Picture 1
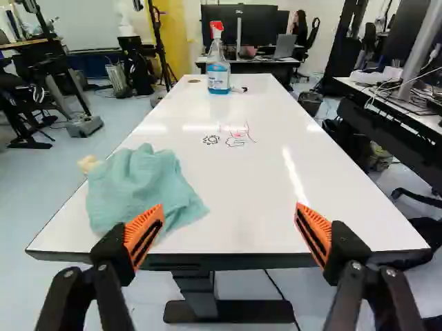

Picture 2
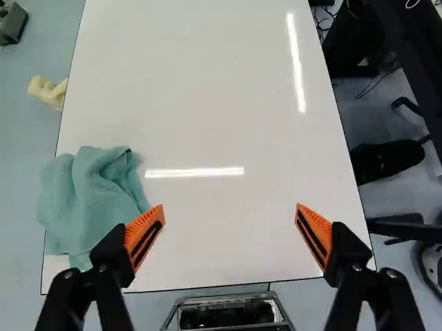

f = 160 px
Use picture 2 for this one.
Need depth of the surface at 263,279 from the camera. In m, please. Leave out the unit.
0.28
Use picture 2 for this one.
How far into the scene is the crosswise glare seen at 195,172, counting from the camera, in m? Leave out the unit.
0.32
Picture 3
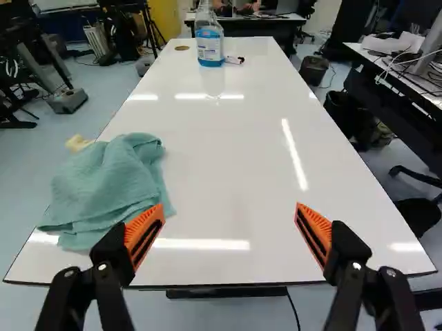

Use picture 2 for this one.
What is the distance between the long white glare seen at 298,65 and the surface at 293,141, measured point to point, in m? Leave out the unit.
0.19
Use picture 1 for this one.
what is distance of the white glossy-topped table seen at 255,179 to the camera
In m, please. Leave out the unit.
0.33
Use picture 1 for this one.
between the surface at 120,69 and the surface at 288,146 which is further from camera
surface at 120,69
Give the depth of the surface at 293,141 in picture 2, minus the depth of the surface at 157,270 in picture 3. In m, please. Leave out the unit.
0.12
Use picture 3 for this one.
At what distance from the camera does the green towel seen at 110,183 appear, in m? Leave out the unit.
0.25
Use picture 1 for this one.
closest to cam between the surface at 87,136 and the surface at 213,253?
surface at 213,253
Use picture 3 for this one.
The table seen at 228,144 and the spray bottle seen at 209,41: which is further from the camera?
spray bottle
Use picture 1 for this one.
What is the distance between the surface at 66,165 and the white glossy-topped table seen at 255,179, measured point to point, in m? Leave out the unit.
2.09
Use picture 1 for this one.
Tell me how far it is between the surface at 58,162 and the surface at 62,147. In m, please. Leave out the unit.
0.33
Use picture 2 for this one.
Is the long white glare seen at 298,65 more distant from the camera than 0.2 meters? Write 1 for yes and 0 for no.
1
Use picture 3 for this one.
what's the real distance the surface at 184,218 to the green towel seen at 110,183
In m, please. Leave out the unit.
0.12
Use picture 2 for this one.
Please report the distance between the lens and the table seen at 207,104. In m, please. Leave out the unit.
0.36
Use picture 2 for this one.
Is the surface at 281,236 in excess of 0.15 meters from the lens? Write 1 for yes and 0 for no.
1
